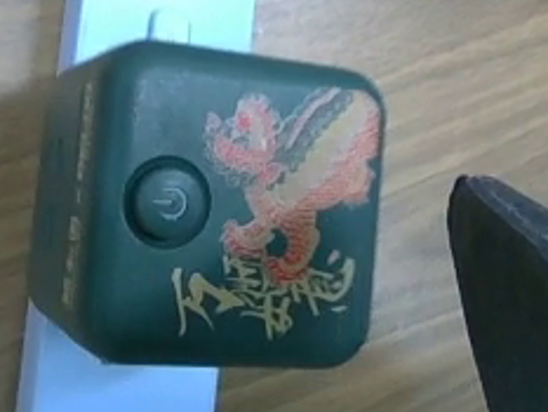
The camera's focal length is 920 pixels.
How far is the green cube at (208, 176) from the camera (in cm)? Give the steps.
Physical size ≈ 5.5 cm
Edges: (193, 364), (219, 52)
Apparent size = √((219 - 193)² + (364 - 52)²) = 313 px
Depth = focal length × physical size / apparent size = 920 × 5.5 / 313 = 16.2 cm
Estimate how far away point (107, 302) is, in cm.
15.4
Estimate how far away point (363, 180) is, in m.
0.17
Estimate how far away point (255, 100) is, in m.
0.17
